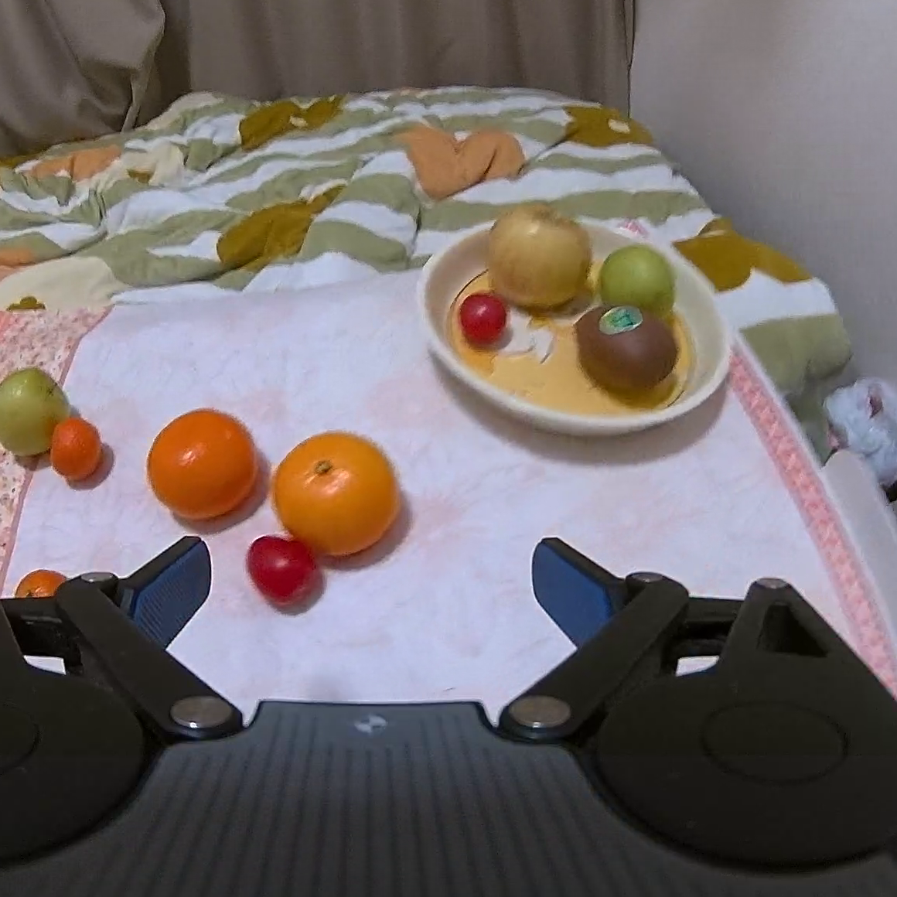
Input: Now determine: the striped blanket at x=229, y=192 or the green apple at x=27, y=405, which is farther from the camera?
Output: The striped blanket
Input: How wide should I open the fingers to get around the small red fruit at x=482, y=315? No need to be exact.
Output: Approx. 29 mm
